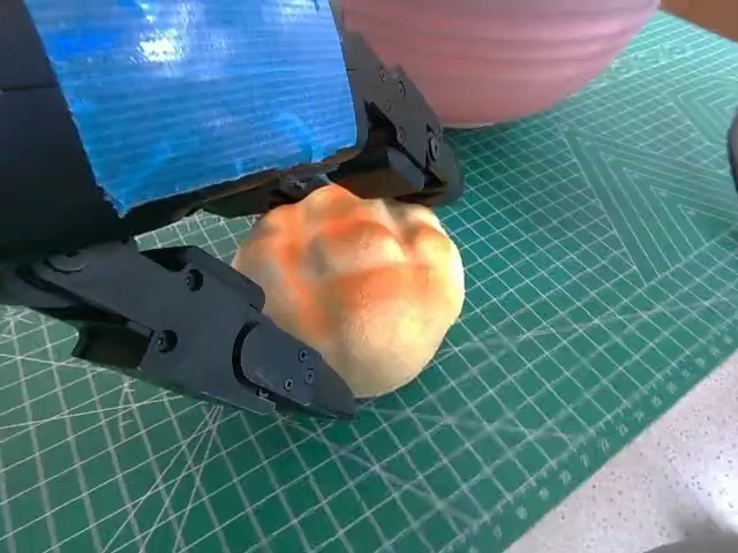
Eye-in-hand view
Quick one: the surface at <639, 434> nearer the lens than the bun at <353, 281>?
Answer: no
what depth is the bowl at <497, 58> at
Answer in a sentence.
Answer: Along the camera's viewing axis, the bowl at <497, 58> is 18.2 centimetres out.
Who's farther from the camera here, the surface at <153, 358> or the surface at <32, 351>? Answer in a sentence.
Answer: As for the surface at <153, 358> and the surface at <32, 351>, the farther away is the surface at <32, 351>.
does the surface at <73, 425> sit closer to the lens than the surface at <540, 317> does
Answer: yes
